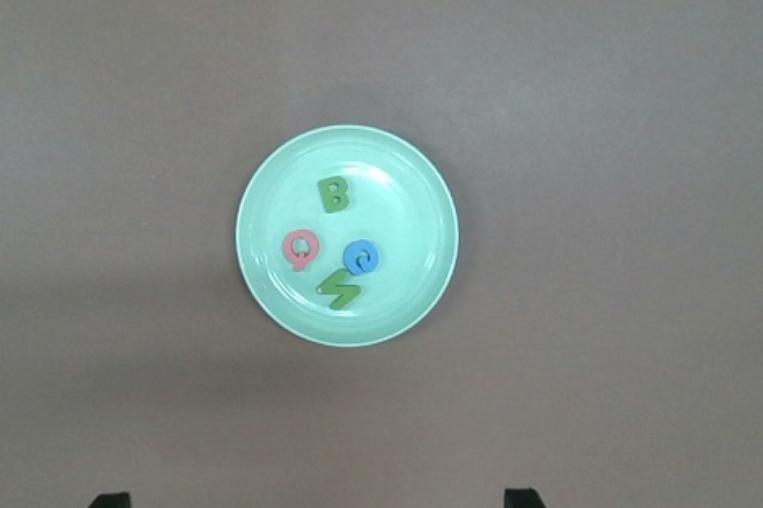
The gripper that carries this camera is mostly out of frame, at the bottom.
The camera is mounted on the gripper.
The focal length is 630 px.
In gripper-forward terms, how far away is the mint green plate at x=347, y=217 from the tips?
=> 0.427 m
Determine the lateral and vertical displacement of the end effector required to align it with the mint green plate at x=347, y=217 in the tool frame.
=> right 0.003 m, up 0.062 m
